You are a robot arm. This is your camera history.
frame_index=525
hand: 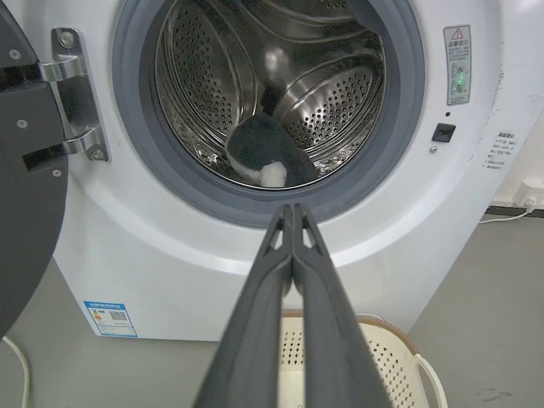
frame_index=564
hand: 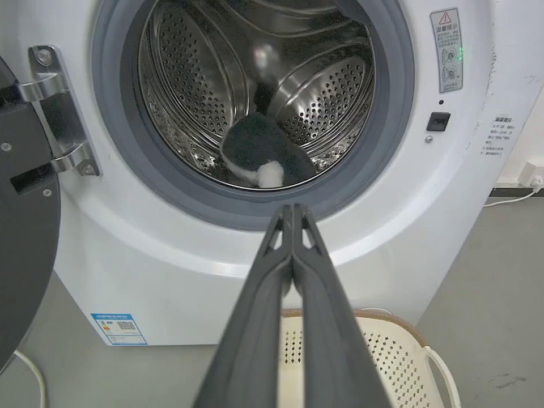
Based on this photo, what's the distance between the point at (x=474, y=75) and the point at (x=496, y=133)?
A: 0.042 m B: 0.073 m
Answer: B: 0.073 m
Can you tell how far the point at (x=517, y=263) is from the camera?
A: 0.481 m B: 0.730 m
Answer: B: 0.730 m
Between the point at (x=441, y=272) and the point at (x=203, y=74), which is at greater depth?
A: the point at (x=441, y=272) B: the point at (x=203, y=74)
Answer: B: the point at (x=203, y=74)
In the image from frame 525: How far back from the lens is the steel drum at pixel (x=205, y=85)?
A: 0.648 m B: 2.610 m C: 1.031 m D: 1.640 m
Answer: A: 0.648 m
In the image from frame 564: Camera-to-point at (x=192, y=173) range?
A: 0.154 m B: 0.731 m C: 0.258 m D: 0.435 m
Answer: D: 0.435 m
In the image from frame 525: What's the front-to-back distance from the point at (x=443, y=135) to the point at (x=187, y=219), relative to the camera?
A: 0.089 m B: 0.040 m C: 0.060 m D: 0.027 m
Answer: A: 0.089 m
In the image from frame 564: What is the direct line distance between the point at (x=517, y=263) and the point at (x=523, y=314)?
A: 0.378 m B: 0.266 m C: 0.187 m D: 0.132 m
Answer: C: 0.187 m
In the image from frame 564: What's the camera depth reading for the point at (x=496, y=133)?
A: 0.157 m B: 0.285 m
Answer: B: 0.285 m
